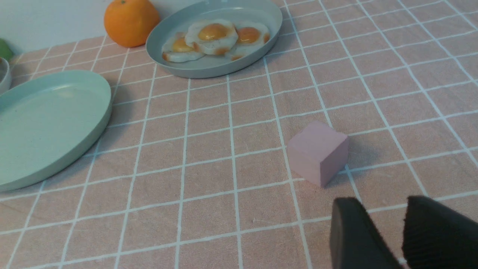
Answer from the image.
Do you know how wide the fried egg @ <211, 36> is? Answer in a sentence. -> From the image, the width of the fried egg @ <211, 36> is estimated at 7.3 centimeters.
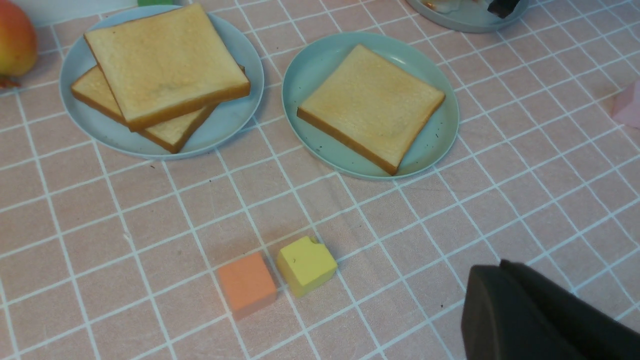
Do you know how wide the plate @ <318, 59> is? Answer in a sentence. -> From the image, the width of the plate @ <318, 59> is estimated at 18.9 centimeters.
